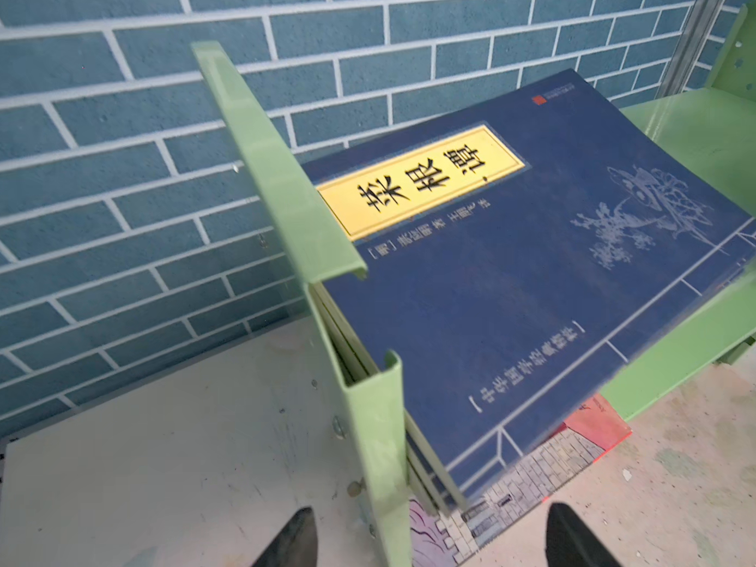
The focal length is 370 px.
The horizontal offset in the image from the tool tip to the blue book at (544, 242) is 5.1 cm to the right.
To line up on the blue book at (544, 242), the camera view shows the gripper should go up.
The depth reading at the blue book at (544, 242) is 15.8 cm.
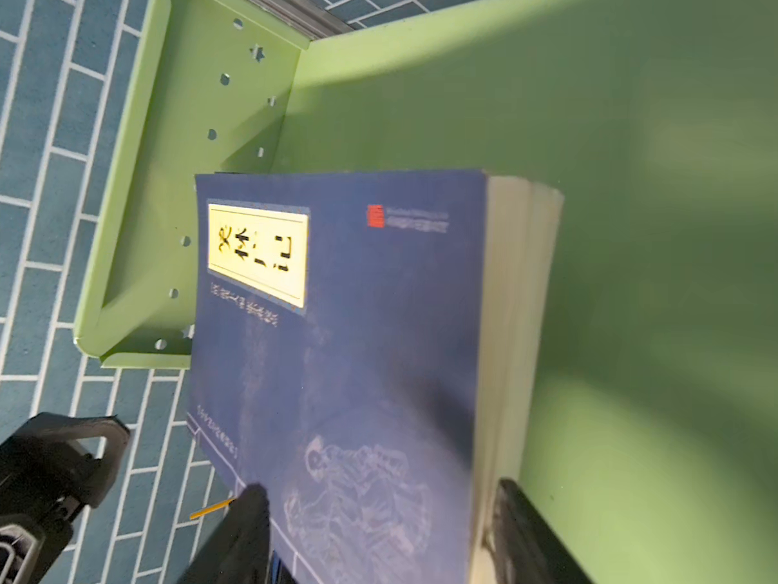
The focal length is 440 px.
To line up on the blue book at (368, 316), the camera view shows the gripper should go up.
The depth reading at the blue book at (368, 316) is 11.6 cm.
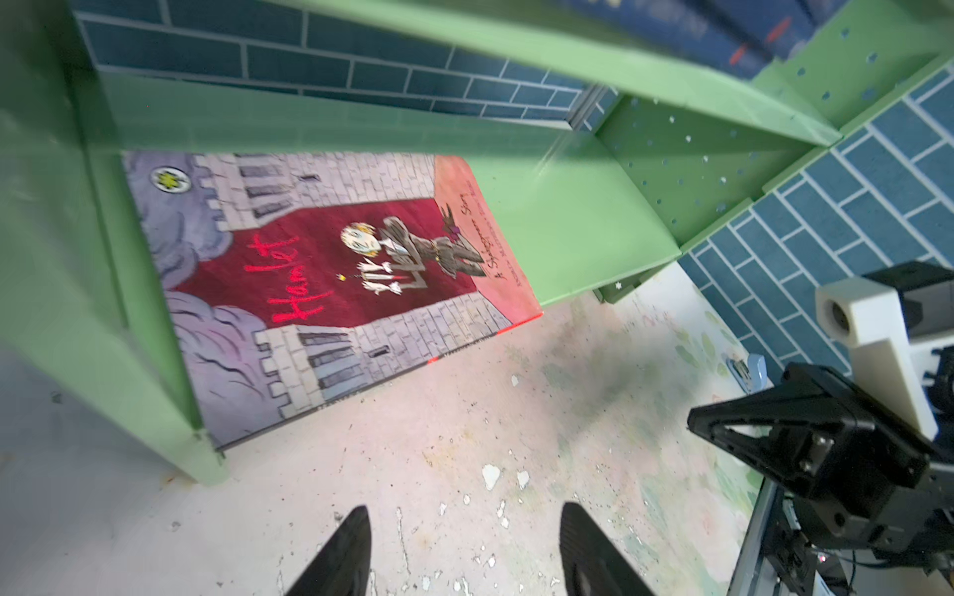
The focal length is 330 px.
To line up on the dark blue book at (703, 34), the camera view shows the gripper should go up.
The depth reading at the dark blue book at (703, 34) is 9.3 cm.
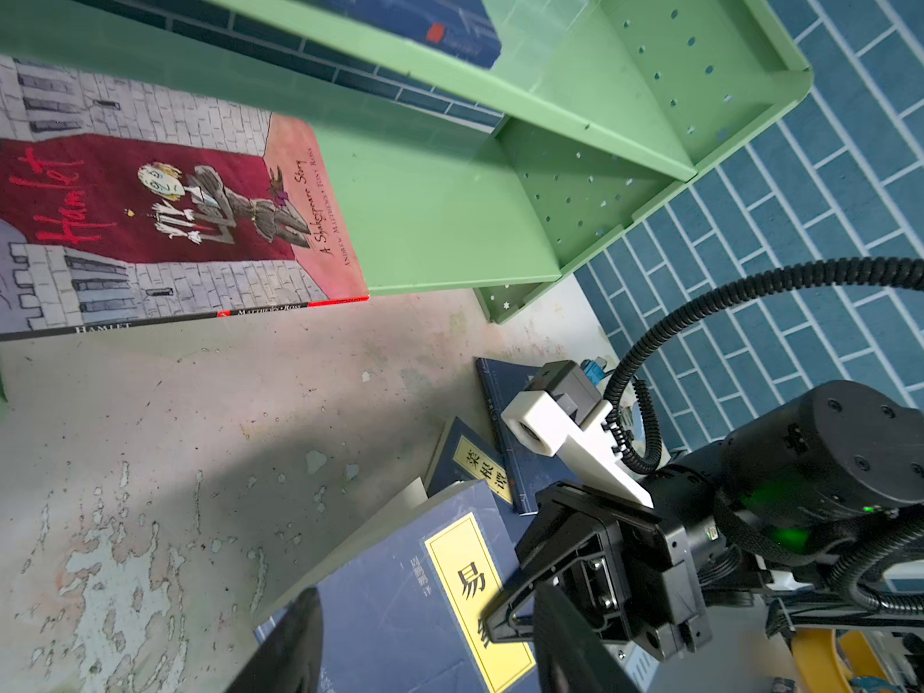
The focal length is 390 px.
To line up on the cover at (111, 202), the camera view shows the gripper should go up.
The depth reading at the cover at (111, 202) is 19.8 cm.
